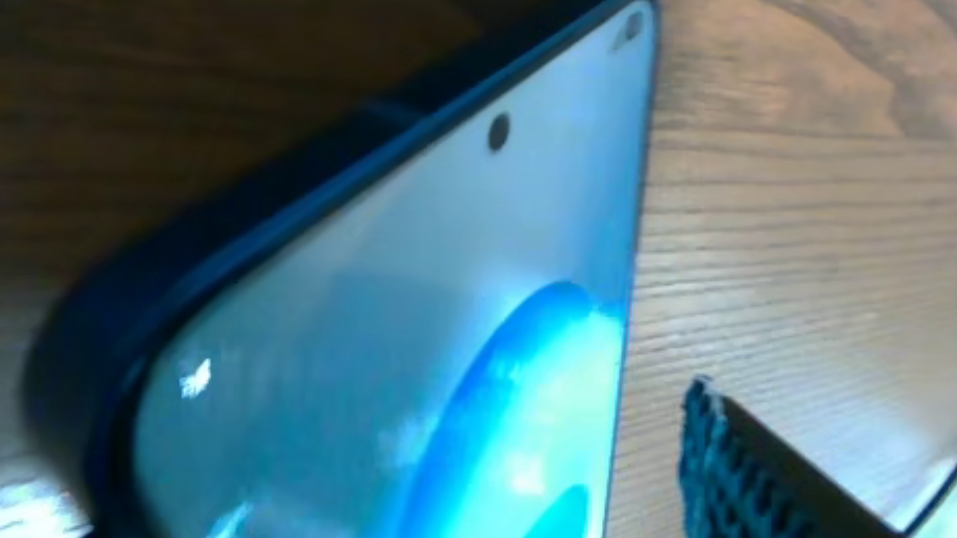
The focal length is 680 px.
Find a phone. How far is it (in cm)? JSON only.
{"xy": [322, 378], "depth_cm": 7.1}
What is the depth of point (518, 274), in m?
0.086
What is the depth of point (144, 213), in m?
0.069
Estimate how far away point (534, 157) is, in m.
0.080
